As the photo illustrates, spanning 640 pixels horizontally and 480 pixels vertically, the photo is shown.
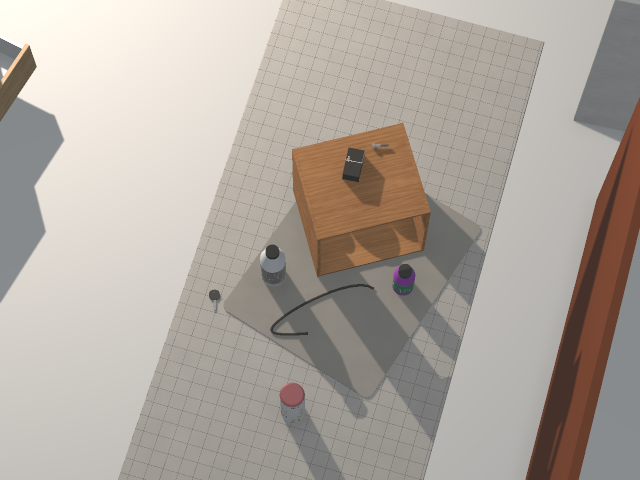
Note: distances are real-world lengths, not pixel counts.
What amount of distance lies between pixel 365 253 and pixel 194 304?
1.300 ft

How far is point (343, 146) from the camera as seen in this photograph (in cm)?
358.0

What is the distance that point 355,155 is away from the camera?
354.3 centimetres

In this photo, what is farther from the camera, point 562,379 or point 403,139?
point 562,379

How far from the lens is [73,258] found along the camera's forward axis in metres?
4.617

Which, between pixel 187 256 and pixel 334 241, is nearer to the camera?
pixel 334 241

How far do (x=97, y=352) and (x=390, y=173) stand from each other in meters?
1.300

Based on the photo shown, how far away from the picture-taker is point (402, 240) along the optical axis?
374.6 centimetres

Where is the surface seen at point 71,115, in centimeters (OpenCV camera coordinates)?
(-70.7, -35.4, 477.0)

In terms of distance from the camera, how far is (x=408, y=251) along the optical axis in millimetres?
3737

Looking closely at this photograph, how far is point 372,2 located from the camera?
3970 mm

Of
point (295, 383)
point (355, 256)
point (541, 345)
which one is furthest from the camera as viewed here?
point (541, 345)

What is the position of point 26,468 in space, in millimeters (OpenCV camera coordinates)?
(-772, 601, 4409)

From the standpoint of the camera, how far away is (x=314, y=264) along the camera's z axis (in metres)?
3.712

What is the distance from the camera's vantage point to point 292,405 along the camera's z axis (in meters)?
3.484

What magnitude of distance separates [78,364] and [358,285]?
1112 millimetres

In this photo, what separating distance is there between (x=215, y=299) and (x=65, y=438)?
37.22 inches
